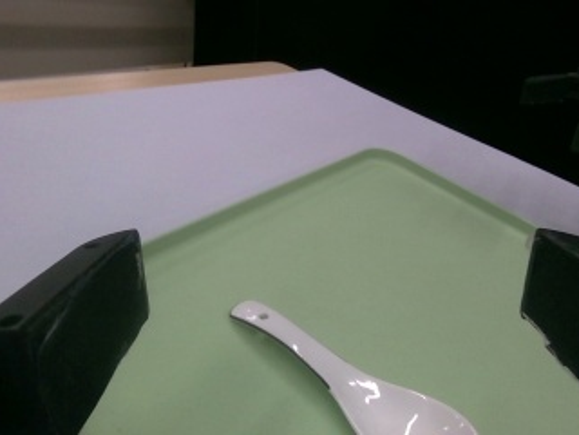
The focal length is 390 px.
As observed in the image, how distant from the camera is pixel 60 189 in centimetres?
27.1

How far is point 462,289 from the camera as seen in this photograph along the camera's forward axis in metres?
0.28

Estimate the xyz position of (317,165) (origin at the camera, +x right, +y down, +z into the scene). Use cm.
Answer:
(2.8, -5.1, 38.8)

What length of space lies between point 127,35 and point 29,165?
1.45m

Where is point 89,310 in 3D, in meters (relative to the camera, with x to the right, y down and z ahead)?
(-0.033, 0.015, 0.065)

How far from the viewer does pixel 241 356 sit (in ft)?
0.65

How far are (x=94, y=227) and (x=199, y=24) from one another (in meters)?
1.26

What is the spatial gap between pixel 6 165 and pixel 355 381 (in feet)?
0.90

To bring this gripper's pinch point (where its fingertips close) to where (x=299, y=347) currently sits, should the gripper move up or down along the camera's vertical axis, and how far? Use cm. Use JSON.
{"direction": "down", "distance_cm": 6.0}

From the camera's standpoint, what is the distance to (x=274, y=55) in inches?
59.22

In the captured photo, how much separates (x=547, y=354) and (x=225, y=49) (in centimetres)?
142.1

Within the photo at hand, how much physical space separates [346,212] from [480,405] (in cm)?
16.9

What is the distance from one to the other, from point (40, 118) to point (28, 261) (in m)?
0.18

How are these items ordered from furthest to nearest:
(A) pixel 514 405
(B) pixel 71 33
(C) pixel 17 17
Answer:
(B) pixel 71 33
(C) pixel 17 17
(A) pixel 514 405

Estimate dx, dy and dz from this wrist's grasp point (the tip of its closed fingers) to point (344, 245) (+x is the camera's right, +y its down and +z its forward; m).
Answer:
(0.030, 0.013, 0.178)

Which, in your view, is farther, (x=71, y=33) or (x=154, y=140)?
(x=71, y=33)

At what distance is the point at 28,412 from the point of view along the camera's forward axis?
54 mm

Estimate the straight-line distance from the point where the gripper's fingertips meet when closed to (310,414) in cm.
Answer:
10.9

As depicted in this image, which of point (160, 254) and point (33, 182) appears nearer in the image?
point (160, 254)

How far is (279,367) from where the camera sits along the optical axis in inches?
7.83

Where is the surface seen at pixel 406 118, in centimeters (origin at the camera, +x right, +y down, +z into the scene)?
(17.1, -14.4, 57.1)

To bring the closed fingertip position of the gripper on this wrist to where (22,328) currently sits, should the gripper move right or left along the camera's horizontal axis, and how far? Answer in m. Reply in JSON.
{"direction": "left", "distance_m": 0.047}

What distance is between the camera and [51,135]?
32.2 cm

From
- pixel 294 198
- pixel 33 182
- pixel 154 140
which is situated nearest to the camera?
pixel 33 182

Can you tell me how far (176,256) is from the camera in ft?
0.80

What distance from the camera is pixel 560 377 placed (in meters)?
0.24

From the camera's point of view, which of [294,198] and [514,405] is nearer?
[514,405]
